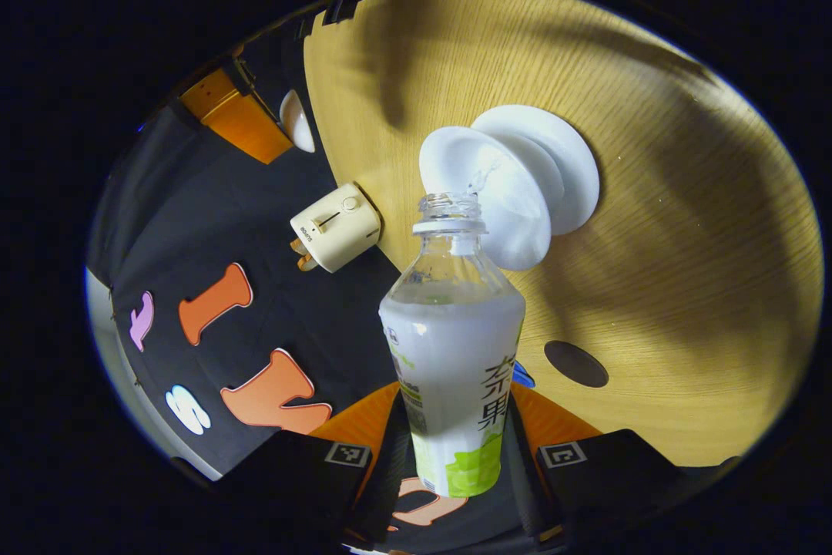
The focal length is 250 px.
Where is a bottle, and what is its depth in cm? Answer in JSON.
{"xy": [451, 309], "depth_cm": 7.9}
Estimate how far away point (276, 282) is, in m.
0.535
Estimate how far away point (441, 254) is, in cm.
9.3
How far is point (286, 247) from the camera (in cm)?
55.8
